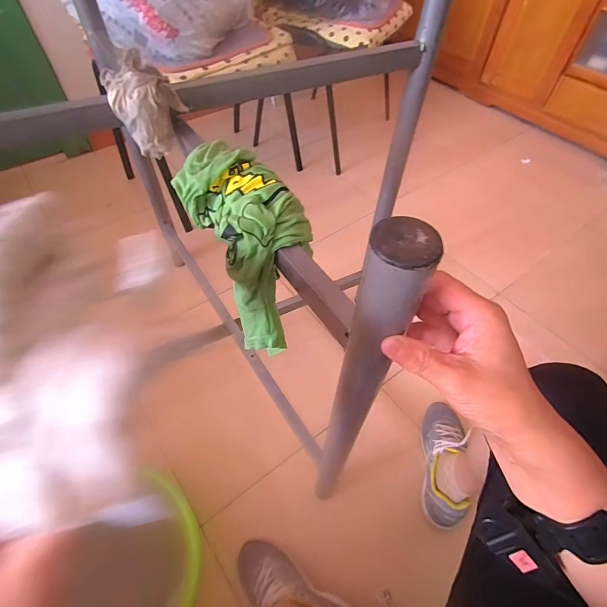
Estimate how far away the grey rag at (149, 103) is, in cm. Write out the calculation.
Opposite edges: (100, 67), (163, 156)
Physical size ≈ 12.8 cm
Apparent size = √((163 - 100)² + (156 - 67)²) = 109 px
Focal length ≈ 360 px
Distance from the camera = focal length × physical size / apparent size = 360 × 12.8 / 109 = 42.3 cm
